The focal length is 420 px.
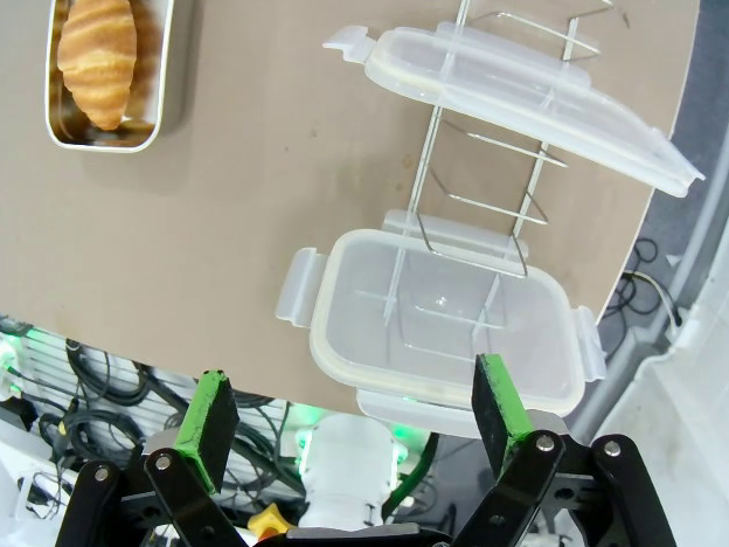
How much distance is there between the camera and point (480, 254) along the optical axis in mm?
346

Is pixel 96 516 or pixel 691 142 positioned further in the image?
pixel 691 142

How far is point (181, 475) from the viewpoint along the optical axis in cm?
8.4

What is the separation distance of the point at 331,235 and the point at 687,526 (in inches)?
54.60

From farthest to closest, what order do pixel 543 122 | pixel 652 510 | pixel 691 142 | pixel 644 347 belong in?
1. pixel 644 347
2. pixel 691 142
3. pixel 543 122
4. pixel 652 510

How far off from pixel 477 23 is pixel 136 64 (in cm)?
28.5

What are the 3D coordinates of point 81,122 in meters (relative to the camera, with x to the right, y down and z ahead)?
(-0.249, -0.134, 0.299)

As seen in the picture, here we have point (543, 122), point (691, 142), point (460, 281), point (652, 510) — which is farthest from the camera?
point (691, 142)

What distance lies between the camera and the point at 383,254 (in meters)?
0.318

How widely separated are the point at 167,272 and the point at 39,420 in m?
0.644

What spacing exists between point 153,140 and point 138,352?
241 millimetres

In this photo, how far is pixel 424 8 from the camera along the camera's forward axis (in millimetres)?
279

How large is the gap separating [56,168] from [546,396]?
493 mm

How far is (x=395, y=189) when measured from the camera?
343 millimetres

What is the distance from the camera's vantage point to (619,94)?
29.1 cm

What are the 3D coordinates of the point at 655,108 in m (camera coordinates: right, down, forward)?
(0.254, -0.146, 0.290)

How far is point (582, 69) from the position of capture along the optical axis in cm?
28.7

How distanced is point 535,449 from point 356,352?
0.173m

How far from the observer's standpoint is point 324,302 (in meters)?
0.266

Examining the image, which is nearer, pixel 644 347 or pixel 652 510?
pixel 652 510

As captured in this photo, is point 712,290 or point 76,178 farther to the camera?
point 712,290

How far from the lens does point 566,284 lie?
36.6 cm

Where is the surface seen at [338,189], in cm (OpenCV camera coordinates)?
(-2.2, -6.9, 34.6)
